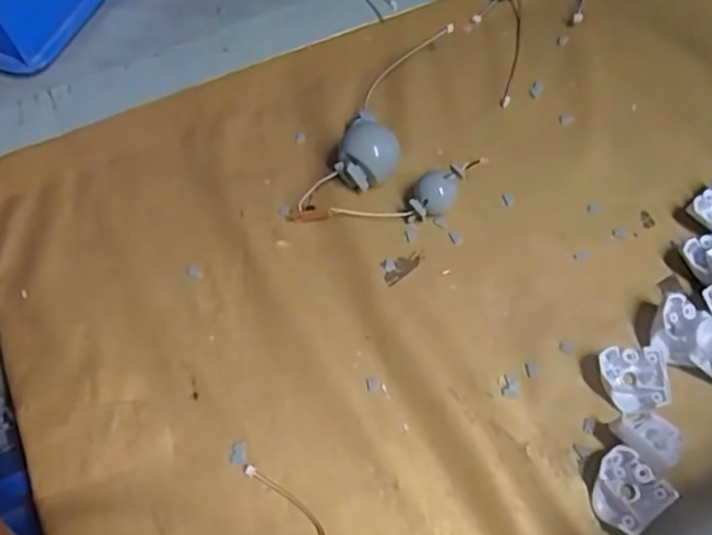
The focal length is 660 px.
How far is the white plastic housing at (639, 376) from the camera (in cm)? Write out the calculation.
Endpoints: (601, 380), (669, 380)
Actual span ≈ 3.4 cm
Span in the image = 669 - 601 = 68 px
Distance = focal length × actual span / span in the image = 660 × 3.4 / 68 = 33.0 cm
